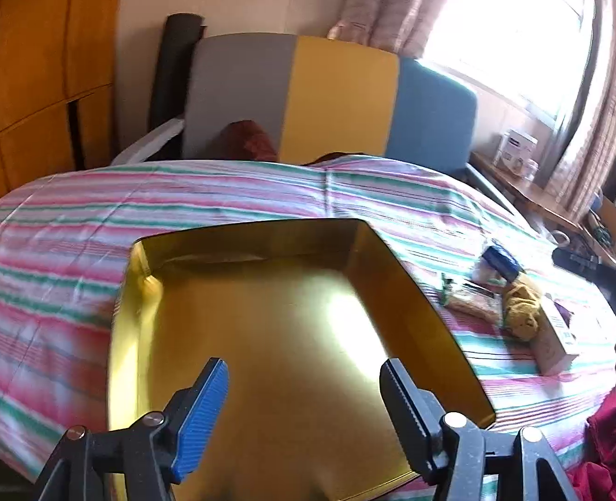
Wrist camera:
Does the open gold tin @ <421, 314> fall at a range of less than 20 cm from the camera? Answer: No
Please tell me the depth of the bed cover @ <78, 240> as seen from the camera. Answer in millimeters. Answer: ~321 mm
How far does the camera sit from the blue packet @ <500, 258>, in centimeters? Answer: ~35.6 cm
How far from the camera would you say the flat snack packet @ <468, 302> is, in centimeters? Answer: ~31.2 cm
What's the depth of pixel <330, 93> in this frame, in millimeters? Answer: ~895 mm
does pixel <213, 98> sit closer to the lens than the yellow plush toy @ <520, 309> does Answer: No
